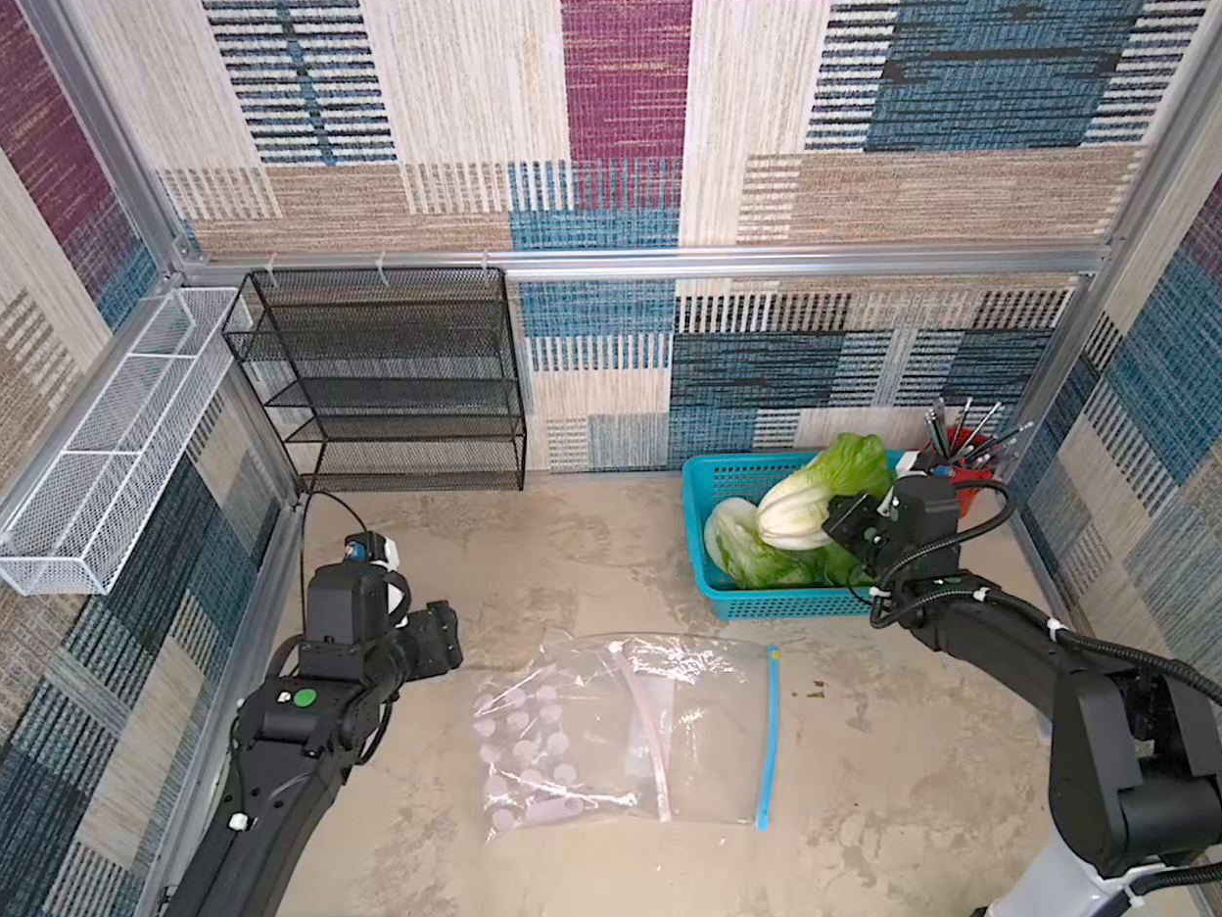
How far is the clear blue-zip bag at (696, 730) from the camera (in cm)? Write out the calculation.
Real size ≈ 24.5 cm
Opposite edges: (692, 823), (699, 636)
Size in the image = √((699 - 692)² + (823 - 636)²) = 187 px
Focal length ≈ 740 px
Depth = focal length · real size / size in the image = 740 · 24.5 / 187 = 97.0 cm
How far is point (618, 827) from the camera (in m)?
0.847
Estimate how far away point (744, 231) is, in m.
0.951
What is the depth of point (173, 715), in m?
0.941
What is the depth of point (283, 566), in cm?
115.1
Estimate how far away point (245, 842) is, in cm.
46.0
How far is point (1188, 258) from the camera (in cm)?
85.1
